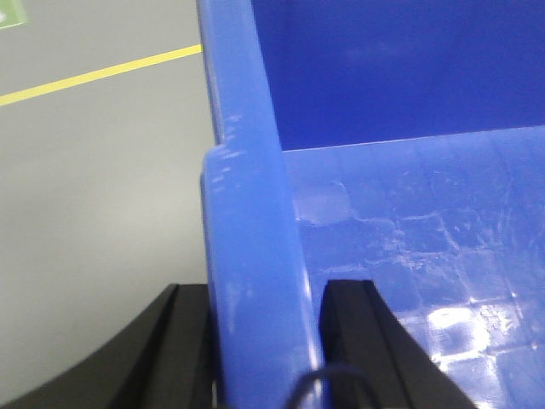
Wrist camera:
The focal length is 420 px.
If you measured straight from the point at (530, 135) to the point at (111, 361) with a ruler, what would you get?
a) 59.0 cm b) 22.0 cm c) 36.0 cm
c)
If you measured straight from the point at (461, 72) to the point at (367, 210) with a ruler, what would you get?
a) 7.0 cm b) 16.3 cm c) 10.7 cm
c)
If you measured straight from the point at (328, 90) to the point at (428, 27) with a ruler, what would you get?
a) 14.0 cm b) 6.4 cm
b)
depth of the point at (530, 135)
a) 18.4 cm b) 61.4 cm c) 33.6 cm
c)
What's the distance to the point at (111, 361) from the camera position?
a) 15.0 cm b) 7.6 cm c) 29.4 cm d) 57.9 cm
b)
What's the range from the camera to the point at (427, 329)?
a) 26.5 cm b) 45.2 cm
a)
